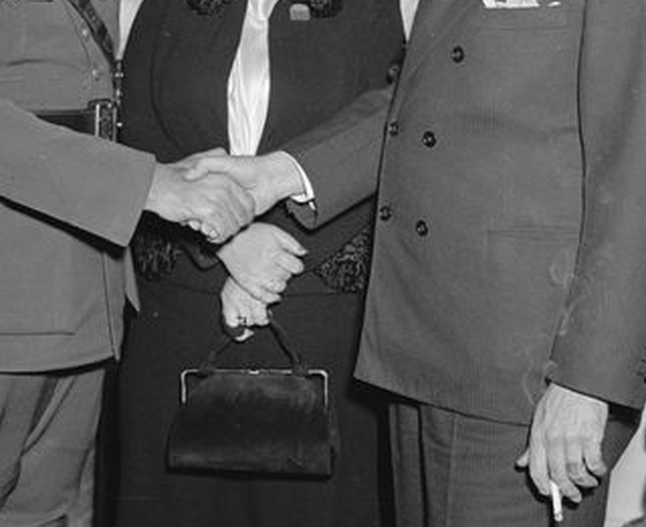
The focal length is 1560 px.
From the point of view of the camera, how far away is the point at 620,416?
2.25 metres

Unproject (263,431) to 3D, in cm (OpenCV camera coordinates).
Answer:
(-10, 29, 274)

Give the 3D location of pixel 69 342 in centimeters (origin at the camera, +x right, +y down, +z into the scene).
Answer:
(-43, 13, 265)

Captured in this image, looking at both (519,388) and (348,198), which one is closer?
(519,388)

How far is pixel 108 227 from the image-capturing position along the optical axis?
2.51 metres

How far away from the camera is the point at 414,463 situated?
2444 millimetres

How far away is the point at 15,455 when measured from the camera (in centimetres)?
273

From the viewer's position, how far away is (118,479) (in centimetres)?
321

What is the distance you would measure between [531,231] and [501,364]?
198 millimetres

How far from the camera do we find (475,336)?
2272 mm

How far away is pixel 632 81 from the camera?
2.07 metres

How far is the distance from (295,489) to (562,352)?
102 cm

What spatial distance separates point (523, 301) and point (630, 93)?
0.35 metres

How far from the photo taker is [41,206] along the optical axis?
2.50m

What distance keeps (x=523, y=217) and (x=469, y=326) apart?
18 cm

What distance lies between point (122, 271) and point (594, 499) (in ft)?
3.25

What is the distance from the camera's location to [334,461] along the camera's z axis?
2821 millimetres

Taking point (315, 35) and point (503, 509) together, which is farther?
point (315, 35)

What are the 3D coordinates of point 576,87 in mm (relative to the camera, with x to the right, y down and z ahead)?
(353, -244, 2161)

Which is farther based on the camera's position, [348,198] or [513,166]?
[348,198]

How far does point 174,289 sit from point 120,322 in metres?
0.21
